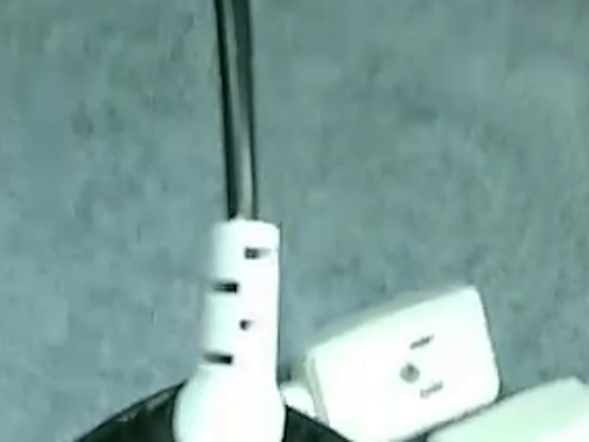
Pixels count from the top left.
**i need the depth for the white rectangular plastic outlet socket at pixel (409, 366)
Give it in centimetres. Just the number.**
24.3

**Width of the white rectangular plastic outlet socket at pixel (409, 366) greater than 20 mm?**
Yes

